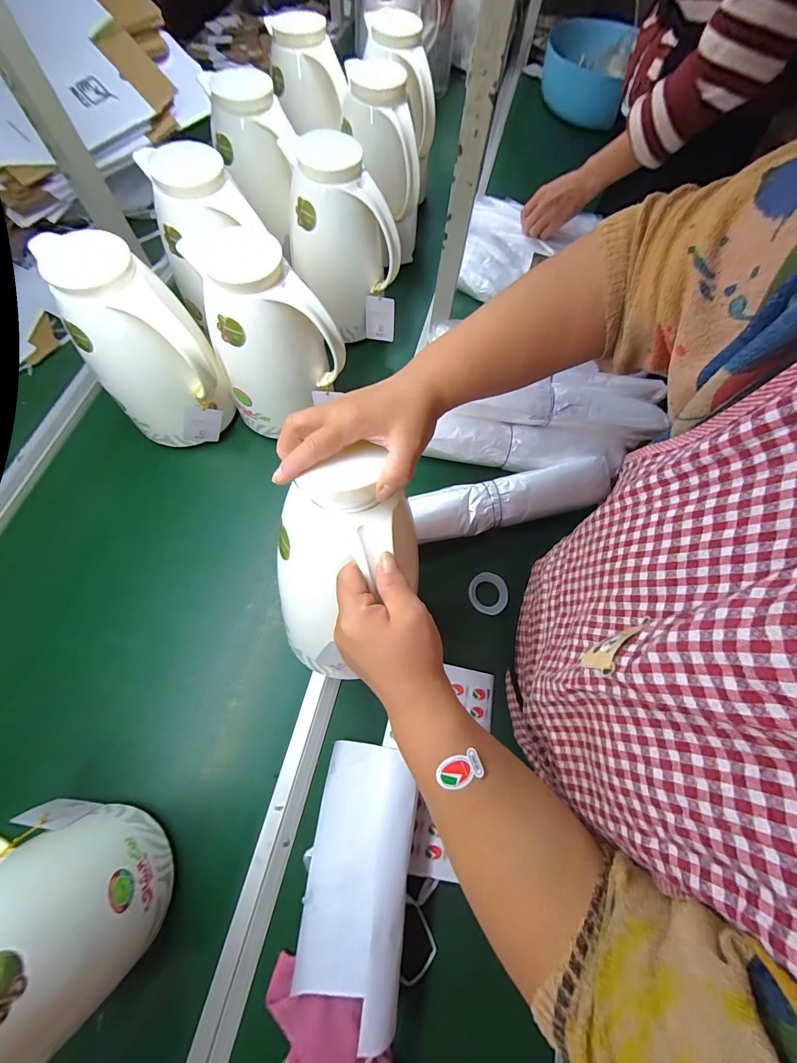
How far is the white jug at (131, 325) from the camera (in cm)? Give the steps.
Opposite edges: (55, 233), (209, 443)
True size ≈ 34.8 cm
Size in the image = √((209 − 55)² + (443 − 233)²) = 260 px
Focal length ≈ 370 px
Depth = focal length × true size ÷ size in the image = 370 × 34.8 ÷ 260 = 49.5 cm
